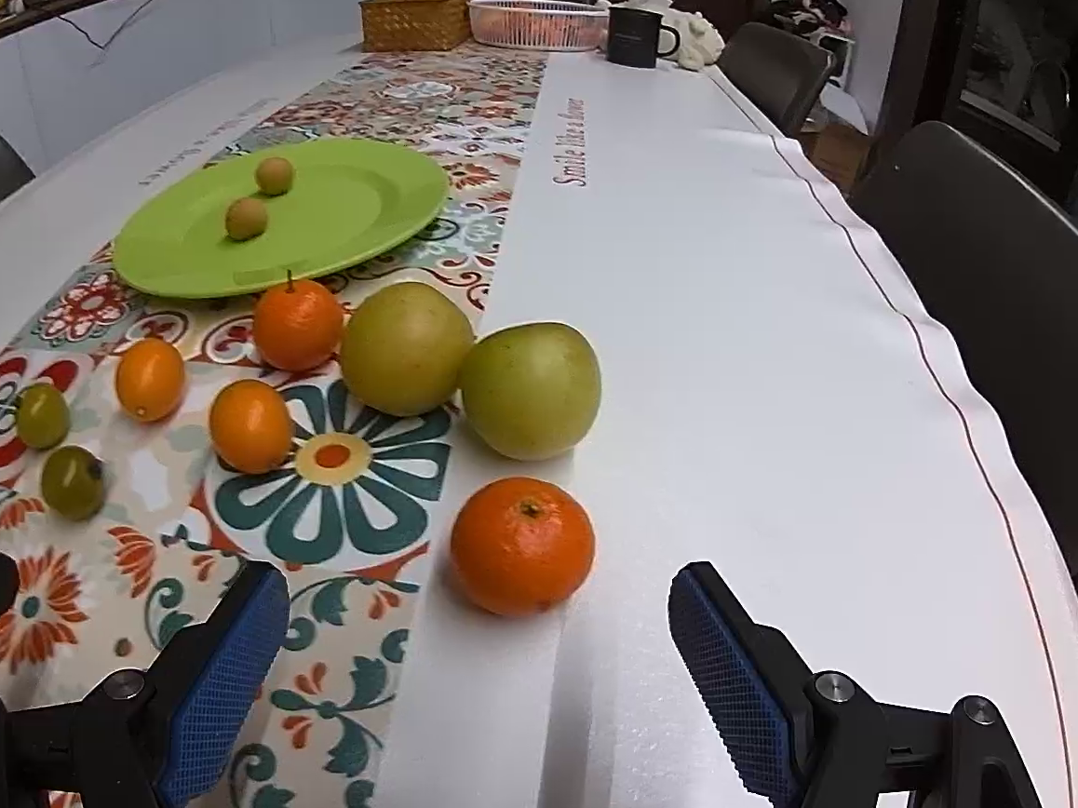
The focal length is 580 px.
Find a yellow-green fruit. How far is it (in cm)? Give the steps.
Position in the image: (405, 344)
Edges: (379, 409), (428, 287)
Apparent span = sqrt((428 - 379)**2 + (409 - 287)**2) = 131 px
Physical span ~ 4.8 cm
Depth = focal length * physical span / apparent span = 580 * 4.8 / 131 = 21.3 cm
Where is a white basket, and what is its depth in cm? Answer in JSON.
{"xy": [498, 21], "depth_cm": 81.4}
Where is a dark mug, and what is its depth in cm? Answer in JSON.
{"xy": [638, 30], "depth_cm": 73.2}
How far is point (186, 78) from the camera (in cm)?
132.5
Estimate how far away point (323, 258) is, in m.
0.291
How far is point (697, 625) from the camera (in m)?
0.101
